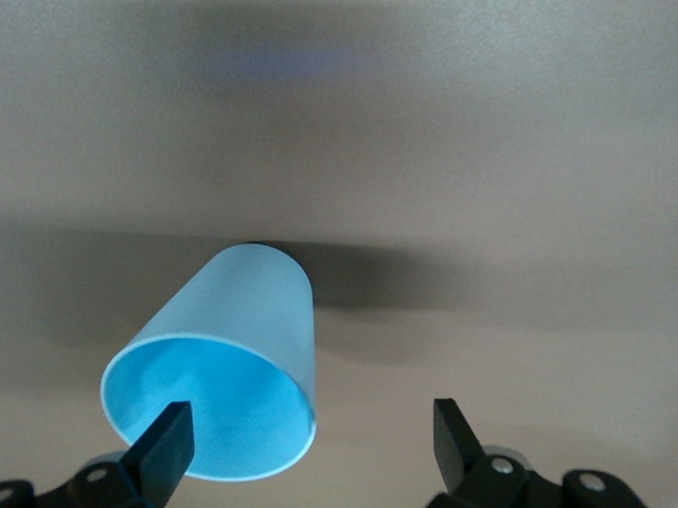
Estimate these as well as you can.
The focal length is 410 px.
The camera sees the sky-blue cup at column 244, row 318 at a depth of 14 cm.
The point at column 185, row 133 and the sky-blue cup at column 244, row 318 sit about 9 cm from each other.
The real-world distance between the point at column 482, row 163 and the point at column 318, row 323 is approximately 12 cm.
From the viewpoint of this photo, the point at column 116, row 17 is 16 cm away.
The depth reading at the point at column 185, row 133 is 18 cm.
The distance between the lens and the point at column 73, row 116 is 18 cm.
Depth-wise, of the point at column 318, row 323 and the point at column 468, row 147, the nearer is the point at column 468, row 147.
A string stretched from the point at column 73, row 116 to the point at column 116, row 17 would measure 5 cm.
